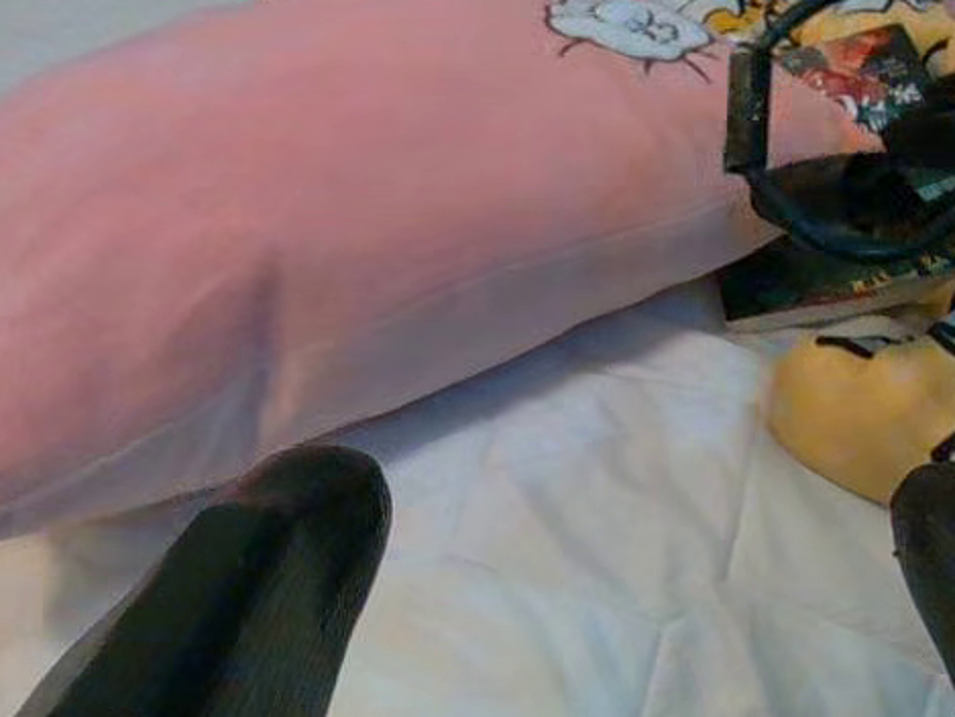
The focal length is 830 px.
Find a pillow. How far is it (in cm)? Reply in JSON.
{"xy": [267, 221], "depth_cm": 28.5}
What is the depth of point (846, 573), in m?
0.336
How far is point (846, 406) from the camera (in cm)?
33.6
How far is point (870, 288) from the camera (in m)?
0.410
